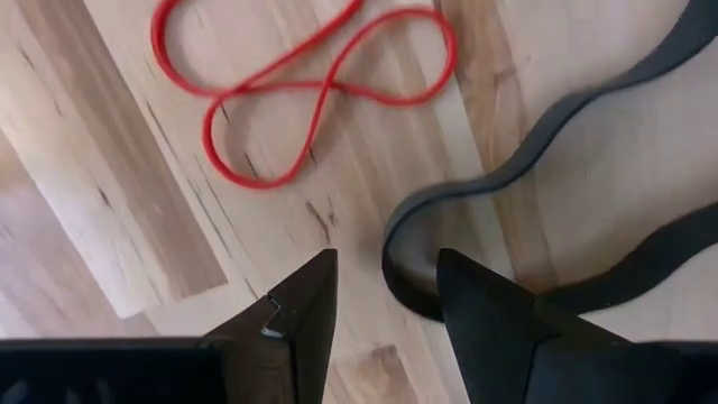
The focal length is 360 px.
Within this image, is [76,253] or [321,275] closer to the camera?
[321,275]

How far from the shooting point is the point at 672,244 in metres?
0.103

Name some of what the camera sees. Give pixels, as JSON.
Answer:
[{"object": "red band", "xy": [327, 83]}, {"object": "black band", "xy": [395, 267]}]

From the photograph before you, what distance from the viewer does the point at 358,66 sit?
0.312ft

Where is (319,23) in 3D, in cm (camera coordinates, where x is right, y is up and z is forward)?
(-1.1, 4.6, 9.2)

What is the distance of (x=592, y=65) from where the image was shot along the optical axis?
0.092m

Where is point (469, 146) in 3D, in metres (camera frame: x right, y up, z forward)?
(0.029, 0.016, 0.099)

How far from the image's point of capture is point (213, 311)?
0.393 feet

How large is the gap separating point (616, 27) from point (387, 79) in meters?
0.058

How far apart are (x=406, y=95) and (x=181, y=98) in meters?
0.062

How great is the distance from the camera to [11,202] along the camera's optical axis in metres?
0.112

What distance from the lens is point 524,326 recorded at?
0.205 ft

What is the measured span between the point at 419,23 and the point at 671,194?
0.084m

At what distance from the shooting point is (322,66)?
0.314 feet

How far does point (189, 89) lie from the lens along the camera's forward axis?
9.9 centimetres

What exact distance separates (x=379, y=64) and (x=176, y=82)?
0.056 meters

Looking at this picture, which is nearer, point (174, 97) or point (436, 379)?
point (174, 97)
